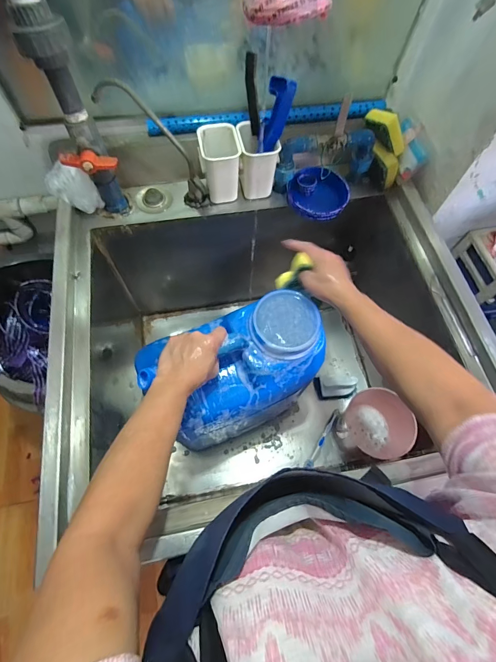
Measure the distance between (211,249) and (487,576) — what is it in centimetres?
89.8

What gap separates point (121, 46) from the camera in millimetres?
549

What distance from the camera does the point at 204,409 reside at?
1.775ft

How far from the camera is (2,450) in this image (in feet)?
4.229

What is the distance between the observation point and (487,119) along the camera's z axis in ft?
1.730

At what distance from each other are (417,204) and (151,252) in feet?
2.224

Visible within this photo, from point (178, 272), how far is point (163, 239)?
0.104 m

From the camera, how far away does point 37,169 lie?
27.94 inches

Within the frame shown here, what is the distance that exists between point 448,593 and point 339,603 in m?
0.065

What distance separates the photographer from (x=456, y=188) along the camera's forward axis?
0.615 meters

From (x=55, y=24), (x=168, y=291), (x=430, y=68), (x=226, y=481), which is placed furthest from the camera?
(x=168, y=291)

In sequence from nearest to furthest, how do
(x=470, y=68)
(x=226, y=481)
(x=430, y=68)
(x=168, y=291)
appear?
(x=470, y=68) < (x=430, y=68) < (x=226, y=481) < (x=168, y=291)

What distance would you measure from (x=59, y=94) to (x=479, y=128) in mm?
665

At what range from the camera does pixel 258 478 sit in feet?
2.713

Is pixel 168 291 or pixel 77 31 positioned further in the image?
pixel 168 291

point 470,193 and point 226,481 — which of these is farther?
point 226,481

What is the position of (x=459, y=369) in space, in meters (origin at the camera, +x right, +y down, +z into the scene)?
(0.243, 0.044, 0.381)

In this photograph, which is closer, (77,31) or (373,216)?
(77,31)

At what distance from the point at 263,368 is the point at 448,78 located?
592mm

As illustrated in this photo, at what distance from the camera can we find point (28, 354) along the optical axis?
760 millimetres

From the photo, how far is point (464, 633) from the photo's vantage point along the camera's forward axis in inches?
6.72

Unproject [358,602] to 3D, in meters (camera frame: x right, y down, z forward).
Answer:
(0.070, 0.173, 0.211)

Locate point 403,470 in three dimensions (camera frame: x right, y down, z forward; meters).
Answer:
(0.228, 0.204, 0.486)
